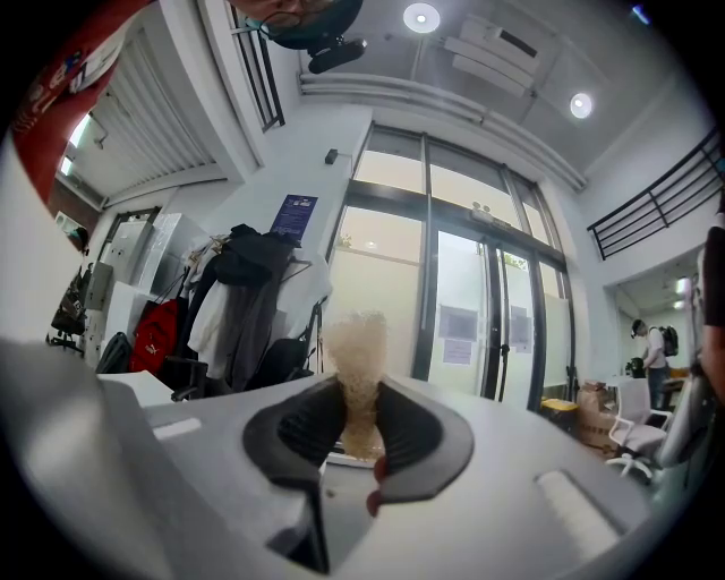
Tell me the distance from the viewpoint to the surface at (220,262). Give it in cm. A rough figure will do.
That's 67 centimeters.
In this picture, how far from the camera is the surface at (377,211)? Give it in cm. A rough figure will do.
Somewhere near 181 centimeters.
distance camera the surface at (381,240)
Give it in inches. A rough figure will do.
I'd say 67 inches.
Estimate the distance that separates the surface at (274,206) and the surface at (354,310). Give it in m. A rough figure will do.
That's roughly 1.17 meters.
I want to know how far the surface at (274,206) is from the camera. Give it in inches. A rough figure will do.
About 52 inches from the camera.
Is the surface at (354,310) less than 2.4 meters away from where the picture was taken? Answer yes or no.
Yes
